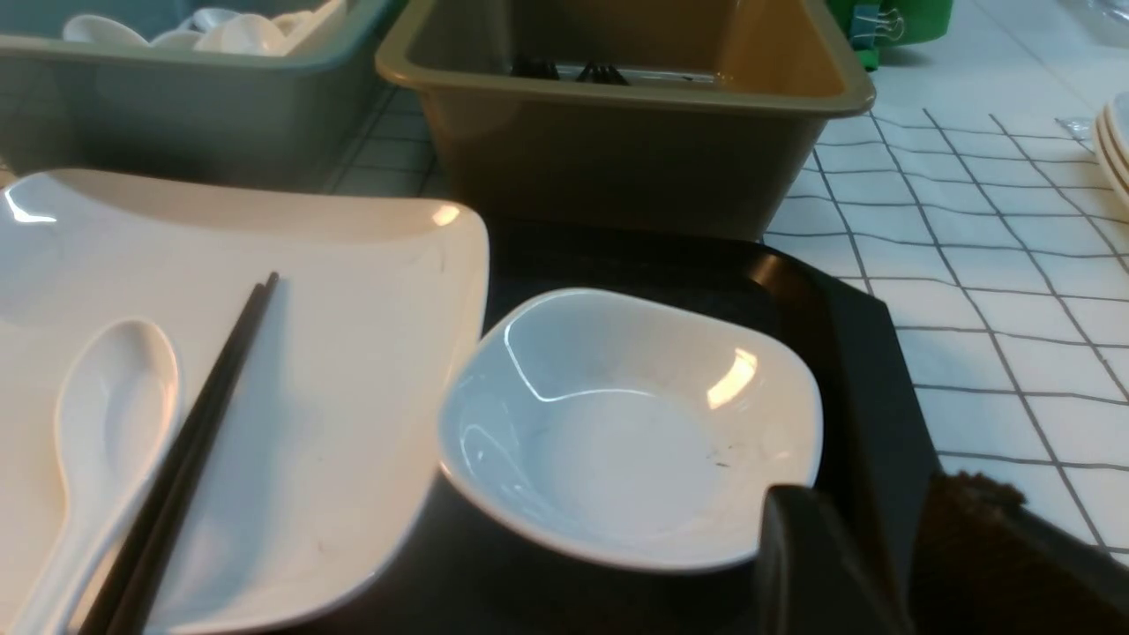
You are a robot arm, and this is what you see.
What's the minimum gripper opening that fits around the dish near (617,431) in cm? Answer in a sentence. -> For the dish near (617,431), the width is 12.9 centimeters.
